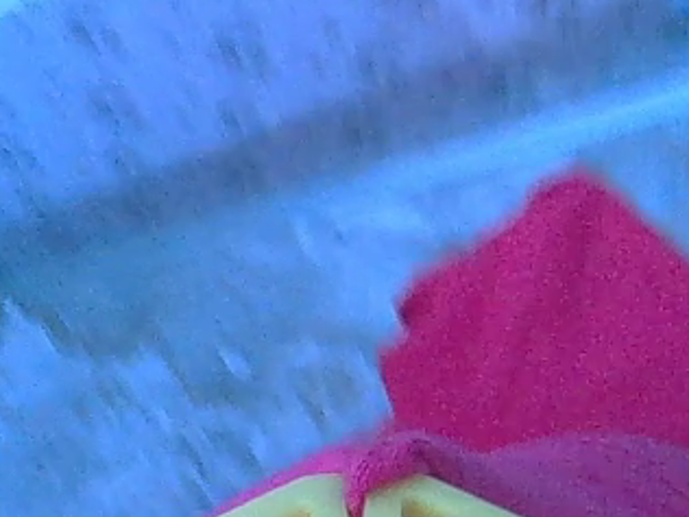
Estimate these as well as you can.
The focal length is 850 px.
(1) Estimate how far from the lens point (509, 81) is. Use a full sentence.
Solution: Point (509, 81) is at a depth of 0.534 m.
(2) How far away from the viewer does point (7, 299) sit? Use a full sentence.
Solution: The camera sees point (7, 299) at a depth of 0.882 m.
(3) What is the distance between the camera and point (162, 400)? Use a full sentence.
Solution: The depth of point (162, 400) is 0.699 m.
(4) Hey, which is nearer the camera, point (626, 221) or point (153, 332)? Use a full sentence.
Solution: Of point (626, 221) and point (153, 332), nearest the camera position is point (626, 221).
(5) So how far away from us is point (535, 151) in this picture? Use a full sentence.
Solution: The depth of point (535, 151) is 0.556 m.
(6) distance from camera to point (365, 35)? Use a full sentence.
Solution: The camera sees point (365, 35) at a depth of 0.489 m.
